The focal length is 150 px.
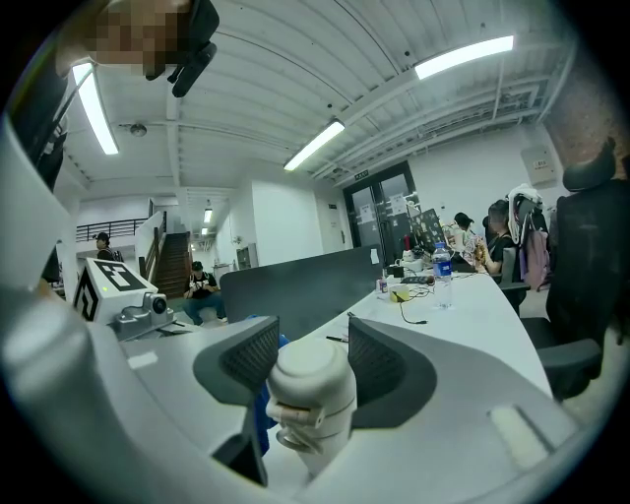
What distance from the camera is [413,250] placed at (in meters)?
1.07

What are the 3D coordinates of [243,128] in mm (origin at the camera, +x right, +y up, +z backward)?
(-1059, 1726, -1730)

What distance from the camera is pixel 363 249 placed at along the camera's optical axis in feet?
2.28

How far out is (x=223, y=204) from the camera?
4.02 m

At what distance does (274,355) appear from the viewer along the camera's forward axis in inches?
3.75

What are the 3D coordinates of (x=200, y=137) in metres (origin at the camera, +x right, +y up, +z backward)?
(-1.717, 1.616, -1.587)

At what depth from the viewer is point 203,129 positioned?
143.8cm

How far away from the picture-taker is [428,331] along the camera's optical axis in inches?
12.72

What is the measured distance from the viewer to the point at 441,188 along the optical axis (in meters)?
2.38

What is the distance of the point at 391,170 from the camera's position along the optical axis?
3.18 m

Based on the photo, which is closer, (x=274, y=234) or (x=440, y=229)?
(x=440, y=229)

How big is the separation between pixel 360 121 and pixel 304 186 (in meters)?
1.72

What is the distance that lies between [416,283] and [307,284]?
0.64m

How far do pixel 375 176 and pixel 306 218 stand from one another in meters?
2.16

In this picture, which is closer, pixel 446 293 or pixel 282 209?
pixel 446 293

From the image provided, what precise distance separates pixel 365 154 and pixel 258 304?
3.56 m

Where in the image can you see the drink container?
[310, 389]
